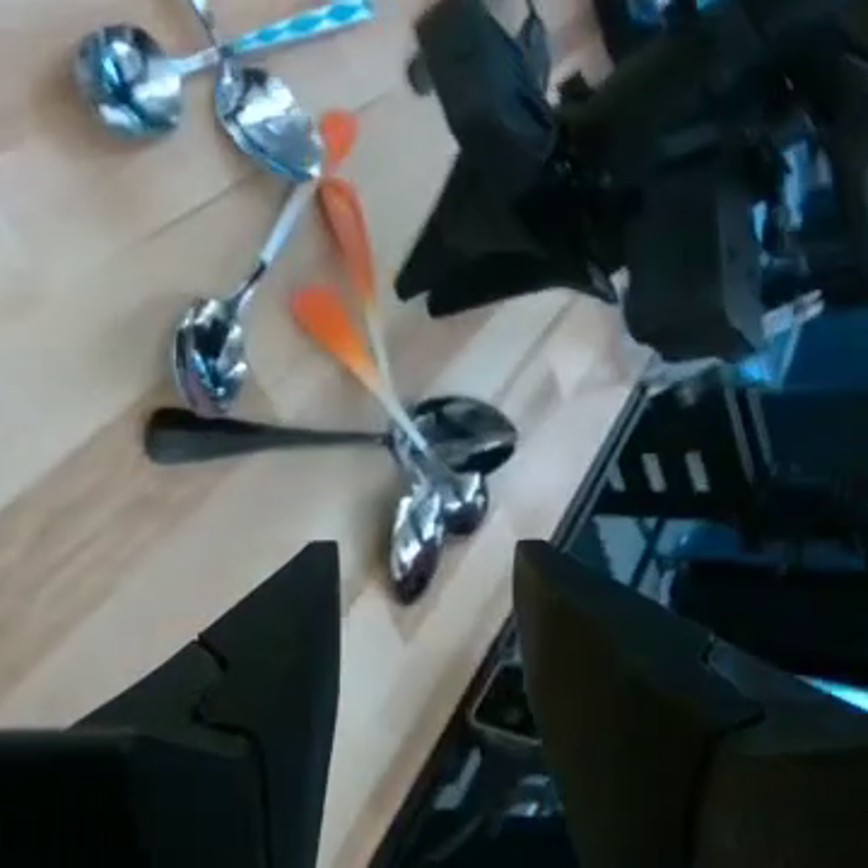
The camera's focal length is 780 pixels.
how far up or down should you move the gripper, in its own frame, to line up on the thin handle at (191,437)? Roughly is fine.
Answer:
down by 4cm
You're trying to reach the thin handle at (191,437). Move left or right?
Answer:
left
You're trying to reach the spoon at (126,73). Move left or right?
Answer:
left
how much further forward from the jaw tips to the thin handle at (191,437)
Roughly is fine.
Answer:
approximately 17cm
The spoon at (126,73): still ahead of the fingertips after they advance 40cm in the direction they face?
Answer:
nope
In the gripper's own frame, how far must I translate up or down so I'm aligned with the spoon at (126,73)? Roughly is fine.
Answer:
up by 8cm
